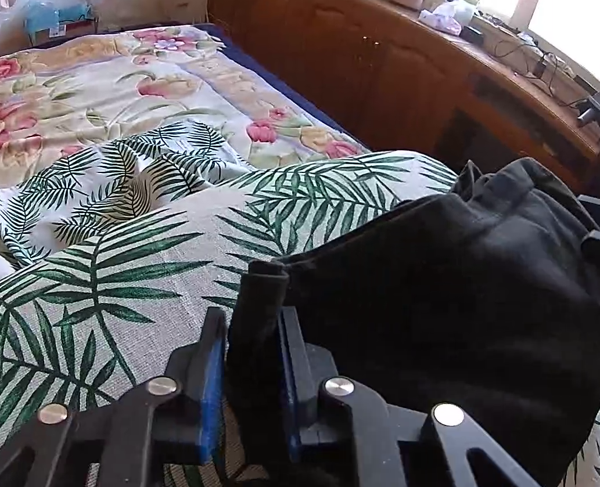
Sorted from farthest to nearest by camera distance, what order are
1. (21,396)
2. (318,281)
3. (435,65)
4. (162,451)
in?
1. (435,65)
2. (318,281)
3. (21,396)
4. (162,451)

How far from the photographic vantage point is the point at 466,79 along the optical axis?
928 mm

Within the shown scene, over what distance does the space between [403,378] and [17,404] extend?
0.158 metres

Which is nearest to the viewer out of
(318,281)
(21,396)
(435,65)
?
(21,396)

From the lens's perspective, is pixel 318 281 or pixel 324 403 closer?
pixel 324 403

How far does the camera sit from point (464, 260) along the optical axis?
0.166 meters

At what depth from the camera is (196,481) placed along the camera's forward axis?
0.339 feet

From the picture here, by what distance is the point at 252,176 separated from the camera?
0.745 feet

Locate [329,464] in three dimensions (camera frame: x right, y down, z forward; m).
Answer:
(0.008, 0.049, 0.069)

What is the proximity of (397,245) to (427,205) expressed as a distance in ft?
0.101

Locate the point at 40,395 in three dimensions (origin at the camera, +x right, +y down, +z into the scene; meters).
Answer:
(-0.097, 0.060, 0.102)

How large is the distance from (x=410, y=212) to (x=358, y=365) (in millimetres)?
82

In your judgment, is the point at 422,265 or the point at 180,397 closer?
the point at 180,397

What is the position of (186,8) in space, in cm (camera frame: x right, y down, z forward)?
(-52.8, -117.5, 144.6)

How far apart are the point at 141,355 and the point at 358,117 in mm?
1270

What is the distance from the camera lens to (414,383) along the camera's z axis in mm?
141

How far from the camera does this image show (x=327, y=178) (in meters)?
0.229

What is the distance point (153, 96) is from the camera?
0.691 meters

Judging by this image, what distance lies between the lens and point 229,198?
19.8cm

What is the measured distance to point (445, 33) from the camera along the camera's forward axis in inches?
38.55

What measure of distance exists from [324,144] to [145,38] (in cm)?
68.6

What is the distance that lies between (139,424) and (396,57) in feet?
4.061
